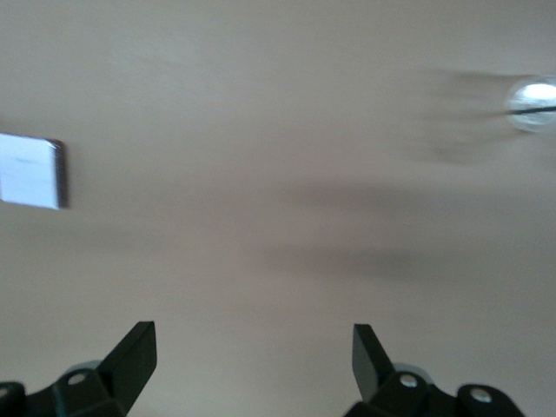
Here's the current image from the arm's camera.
The image puts point (x=409, y=241) at a depth of 43.1 cm.
Depth comparison of point (x=363, y=303) and point (x=121, y=56): the farther is point (x=363, y=303).
Looking through the camera, point (x=288, y=150) is about 40.6 cm away.
